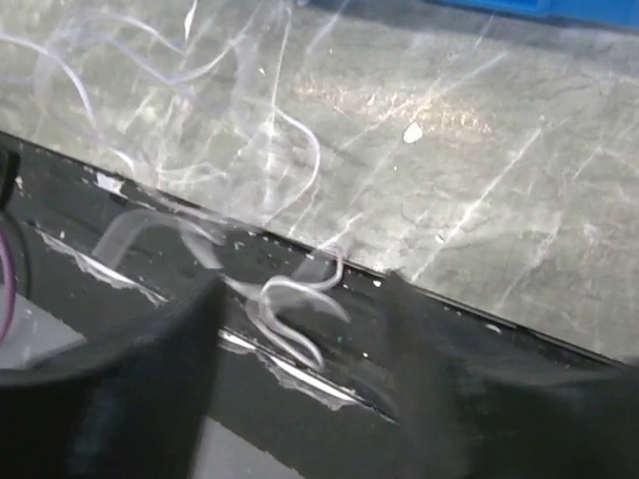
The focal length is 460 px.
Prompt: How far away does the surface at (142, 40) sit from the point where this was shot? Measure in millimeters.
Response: around 320 millimeters

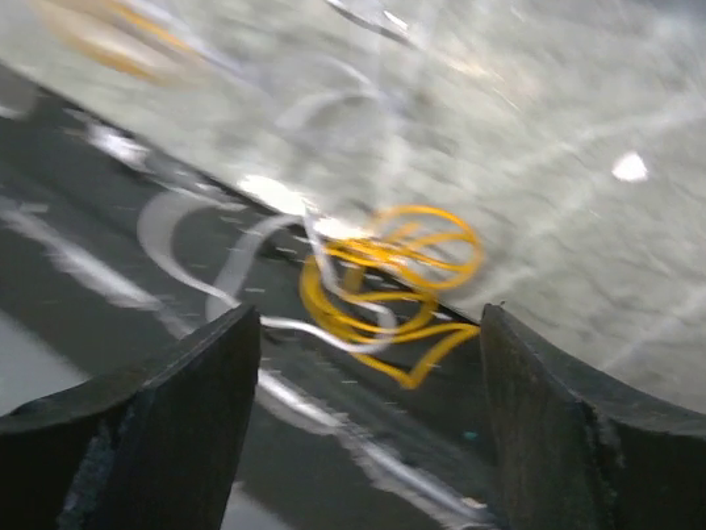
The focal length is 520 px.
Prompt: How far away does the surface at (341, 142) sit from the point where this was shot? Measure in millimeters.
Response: around 210 millimeters

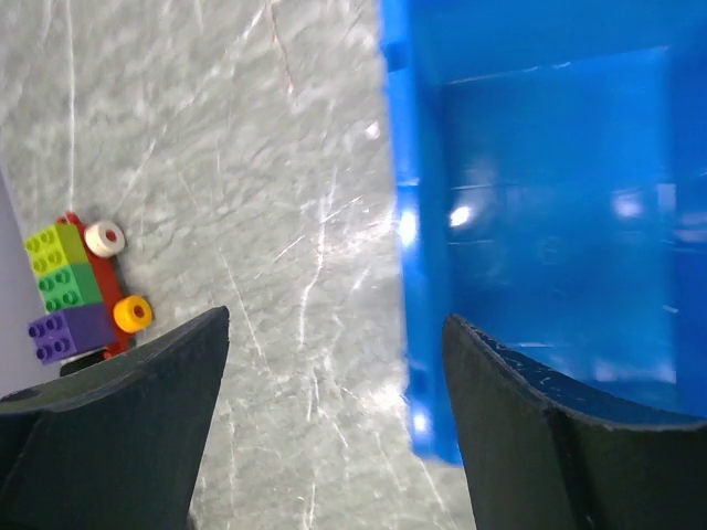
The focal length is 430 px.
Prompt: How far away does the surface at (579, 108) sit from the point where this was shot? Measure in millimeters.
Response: around 250 millimeters

